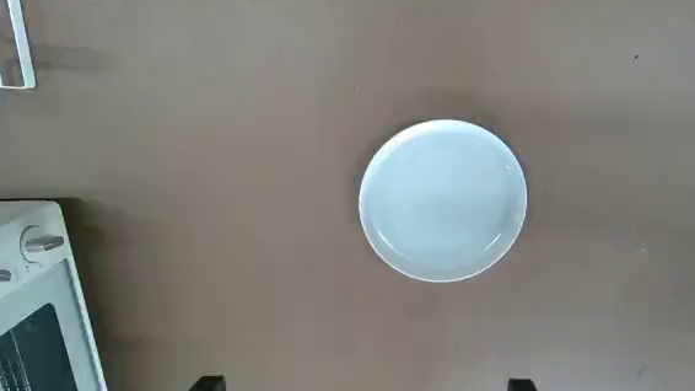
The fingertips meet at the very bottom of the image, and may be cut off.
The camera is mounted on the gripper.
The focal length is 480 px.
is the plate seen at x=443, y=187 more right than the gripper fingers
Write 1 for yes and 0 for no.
1
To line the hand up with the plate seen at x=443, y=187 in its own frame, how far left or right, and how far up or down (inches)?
2.2 inches right; 2.0 inches up
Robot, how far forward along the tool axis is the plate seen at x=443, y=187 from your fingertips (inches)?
Approx. 15.4 inches
